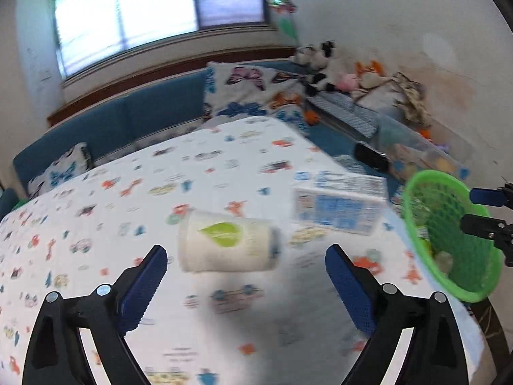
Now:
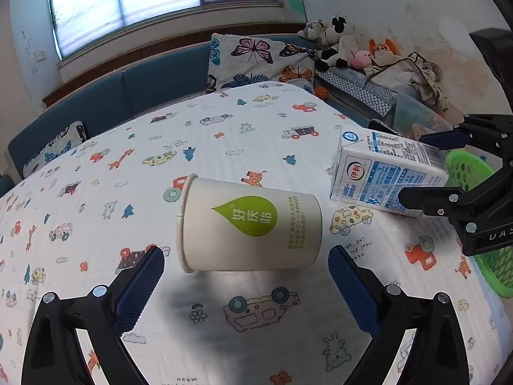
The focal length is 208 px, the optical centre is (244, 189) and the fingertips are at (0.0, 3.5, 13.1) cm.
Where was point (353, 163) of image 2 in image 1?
[303, 196]
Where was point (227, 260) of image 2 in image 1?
[210, 262]
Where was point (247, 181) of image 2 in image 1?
[228, 209]
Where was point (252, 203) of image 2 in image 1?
[225, 227]
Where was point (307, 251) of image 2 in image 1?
[261, 258]
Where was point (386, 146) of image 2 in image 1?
[330, 182]
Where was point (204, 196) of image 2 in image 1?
[197, 222]
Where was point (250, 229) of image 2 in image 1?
[223, 243]
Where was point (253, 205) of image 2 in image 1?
[225, 228]
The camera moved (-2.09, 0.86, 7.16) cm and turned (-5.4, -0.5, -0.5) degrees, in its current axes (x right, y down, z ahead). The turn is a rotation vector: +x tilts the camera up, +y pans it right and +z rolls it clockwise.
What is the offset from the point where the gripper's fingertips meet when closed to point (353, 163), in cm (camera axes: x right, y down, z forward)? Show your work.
In image 1: (303, 196)
Lens distortion: too large to triangulate
Depth: about 14.9 cm
Right of the camera: about 8.7 cm
Down from the camera: about -2.1 cm
Offset = (right, down, depth) - fingertips = (8.7, -2.1, 14.9) - (0.0, 3.5, 13.1) = (8.7, -5.6, 1.8) cm
Between the fingers? no
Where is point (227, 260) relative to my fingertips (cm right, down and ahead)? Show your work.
In image 1: (210, 262)
Lens distortion: too large to triangulate
Depth: about 11.4 cm
Right of the camera = (x - centre x) * depth / focal length = (227 - 244) * 11.4 / 208 = -0.9 cm
Down from the camera = (y - centre y) * depth / focal length = (260 - 189) * 11.4 / 208 = 3.9 cm
Offset = (right, down, depth) - fingertips = (-0.9, 3.9, 11.4) - (0.0, 3.5, 13.1) = (-0.9, 0.4, -1.7) cm
Between the fingers? yes
